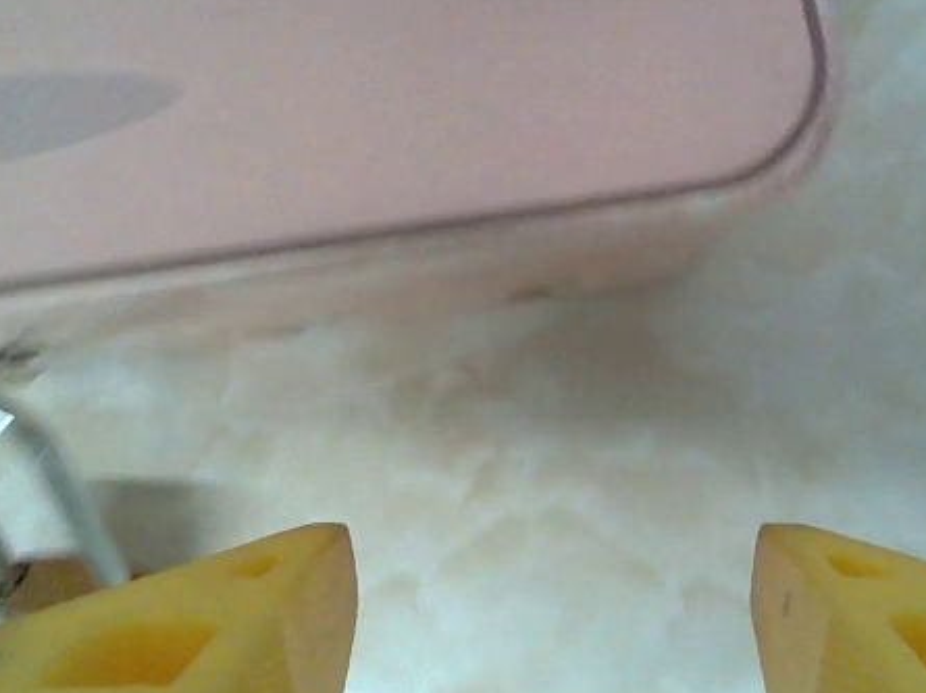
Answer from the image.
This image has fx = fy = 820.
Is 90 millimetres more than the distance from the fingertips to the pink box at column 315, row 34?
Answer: Yes.
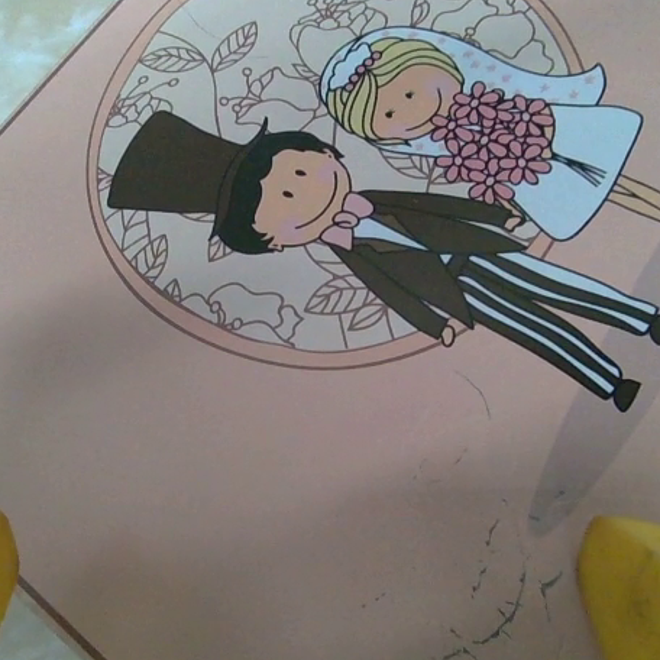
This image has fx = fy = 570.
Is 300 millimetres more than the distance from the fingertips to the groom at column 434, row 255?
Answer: Yes.
